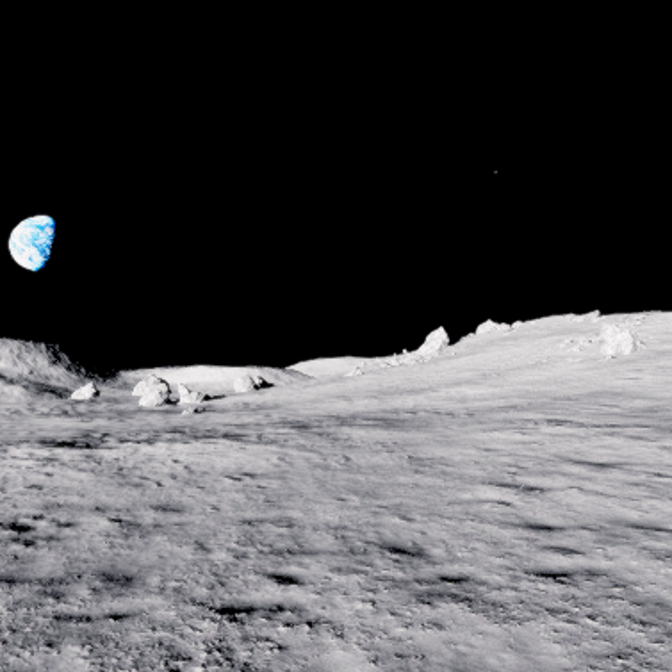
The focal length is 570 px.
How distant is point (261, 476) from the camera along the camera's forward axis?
1533 cm

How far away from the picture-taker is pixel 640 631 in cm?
546

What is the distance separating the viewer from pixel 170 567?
8.54 metres

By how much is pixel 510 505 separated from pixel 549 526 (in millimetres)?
1578

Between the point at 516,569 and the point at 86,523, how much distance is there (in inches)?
330

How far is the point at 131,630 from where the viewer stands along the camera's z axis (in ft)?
21.3

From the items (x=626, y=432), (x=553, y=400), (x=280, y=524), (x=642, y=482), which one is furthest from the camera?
(x=553, y=400)

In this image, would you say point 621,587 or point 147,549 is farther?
point 147,549

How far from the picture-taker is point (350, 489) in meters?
13.2

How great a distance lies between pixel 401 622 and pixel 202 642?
2.15 m

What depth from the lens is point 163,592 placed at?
7569mm

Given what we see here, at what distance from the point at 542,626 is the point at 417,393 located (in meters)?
35.6

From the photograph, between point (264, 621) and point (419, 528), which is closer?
point (264, 621)

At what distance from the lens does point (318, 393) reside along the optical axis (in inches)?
2045

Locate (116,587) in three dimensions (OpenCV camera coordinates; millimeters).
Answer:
(-2931, 3474, 7887)

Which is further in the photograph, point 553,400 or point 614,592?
point 553,400

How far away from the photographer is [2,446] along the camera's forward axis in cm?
2652

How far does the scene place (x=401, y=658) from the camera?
5315 mm

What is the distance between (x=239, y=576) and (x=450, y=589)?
117 inches

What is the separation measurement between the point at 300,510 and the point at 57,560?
4.25 metres

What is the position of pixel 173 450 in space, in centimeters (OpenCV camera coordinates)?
(-585, 438, 2156)

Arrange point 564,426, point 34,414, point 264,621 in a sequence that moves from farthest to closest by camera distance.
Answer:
point 34,414
point 564,426
point 264,621

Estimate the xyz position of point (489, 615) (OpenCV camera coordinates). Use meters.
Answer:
(1.76, 3.22, 6.11)
